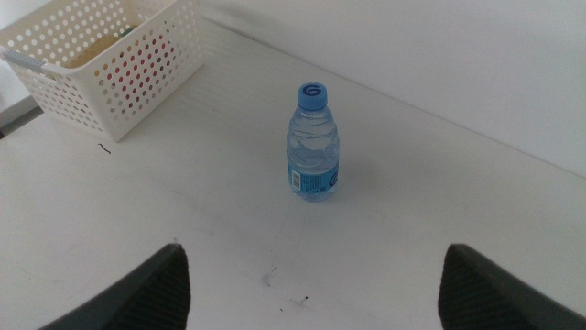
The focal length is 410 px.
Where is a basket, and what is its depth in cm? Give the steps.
Pixel: (101, 95)
Opposite edges: (14, 70), (196, 70)
Size in the image = 196 - 14 = 182 px
Actual size ≈ 26.9 cm
Depth = focal length · actual size / size in the image = 410 · 26.9 / 182 = 60.6 cm
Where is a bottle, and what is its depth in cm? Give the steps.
Pixel: (312, 134)
Opposite edges: (287, 142), (338, 142)
Size in the image = 338 - 287 = 51 px
Actual size ≈ 5.9 cm
Depth = focal length · actual size / size in the image = 410 · 5.9 / 51 = 47.4 cm
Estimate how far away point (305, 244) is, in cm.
51.8
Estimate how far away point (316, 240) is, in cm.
52.2
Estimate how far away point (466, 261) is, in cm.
10.4
